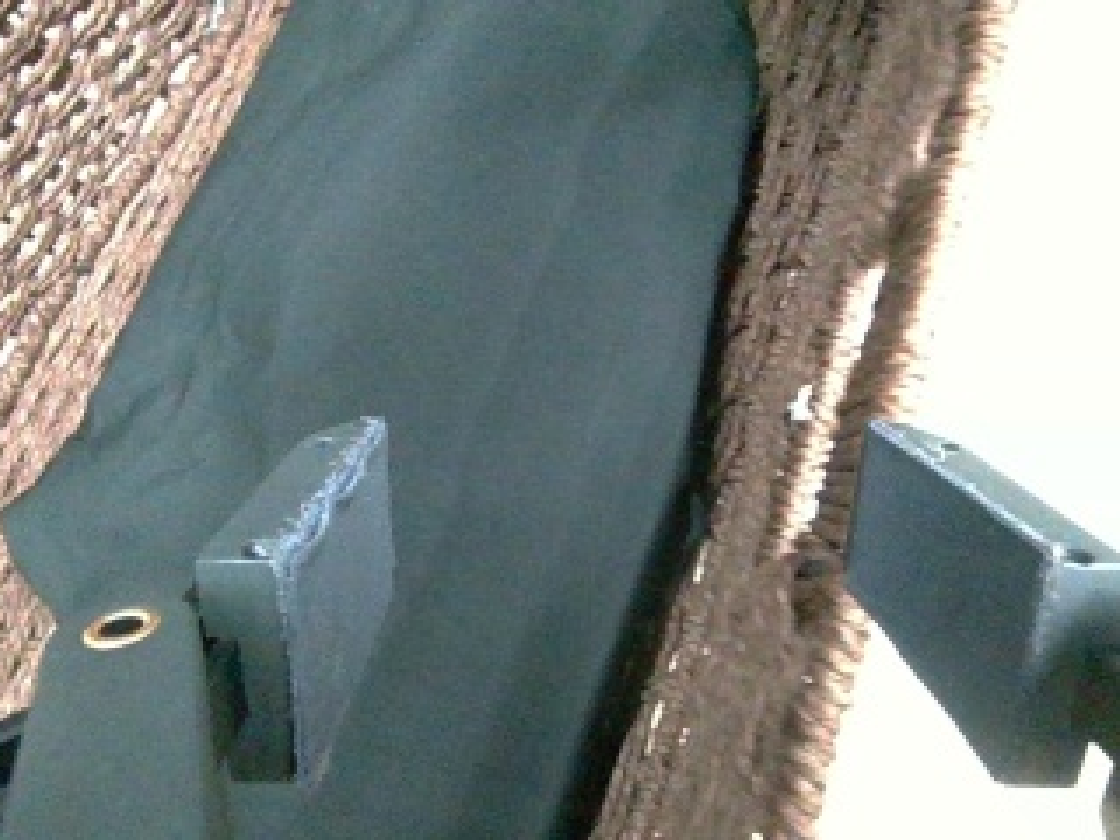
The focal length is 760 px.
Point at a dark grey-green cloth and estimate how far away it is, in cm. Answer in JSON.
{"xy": [439, 260], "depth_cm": 21.2}
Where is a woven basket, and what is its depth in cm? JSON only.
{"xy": [22, 117], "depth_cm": 23.7}
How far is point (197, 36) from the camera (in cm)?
29.4
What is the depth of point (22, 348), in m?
0.265
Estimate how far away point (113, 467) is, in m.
0.213
